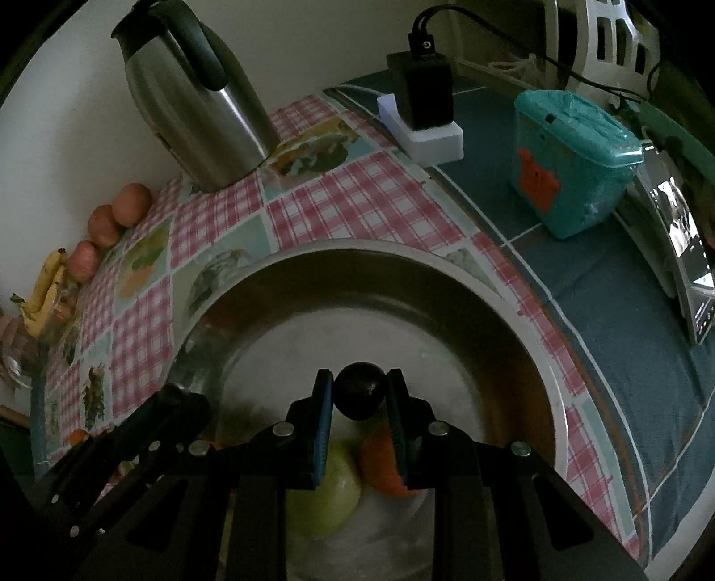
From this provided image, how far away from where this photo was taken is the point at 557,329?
13.4 cm

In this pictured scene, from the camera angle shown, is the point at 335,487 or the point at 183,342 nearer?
the point at 335,487

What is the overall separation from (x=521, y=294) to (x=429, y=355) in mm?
71

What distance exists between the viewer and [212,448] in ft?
0.22

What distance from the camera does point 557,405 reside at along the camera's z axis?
9.0cm

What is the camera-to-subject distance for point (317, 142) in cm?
26.7

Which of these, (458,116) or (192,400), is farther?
(458,116)

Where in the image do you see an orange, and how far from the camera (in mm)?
[384, 469], 103 mm

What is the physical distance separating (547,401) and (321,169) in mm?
257

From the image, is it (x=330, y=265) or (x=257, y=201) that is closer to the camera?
(x=330, y=265)

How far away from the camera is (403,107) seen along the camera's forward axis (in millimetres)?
184

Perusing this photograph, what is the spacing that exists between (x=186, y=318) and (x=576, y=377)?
0.29m

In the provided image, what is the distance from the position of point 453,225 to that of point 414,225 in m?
0.03

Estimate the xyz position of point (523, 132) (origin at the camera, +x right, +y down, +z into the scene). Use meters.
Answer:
(0.109, -0.114, 0.127)

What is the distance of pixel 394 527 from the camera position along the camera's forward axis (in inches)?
4.41

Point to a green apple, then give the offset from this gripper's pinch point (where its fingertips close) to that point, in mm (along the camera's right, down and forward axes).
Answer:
(333, 490), offset (-11, 42, -30)

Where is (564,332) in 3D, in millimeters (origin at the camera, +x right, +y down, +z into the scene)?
(126, 16, 131)

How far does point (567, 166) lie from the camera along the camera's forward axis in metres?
0.11

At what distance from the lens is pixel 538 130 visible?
0.365 ft
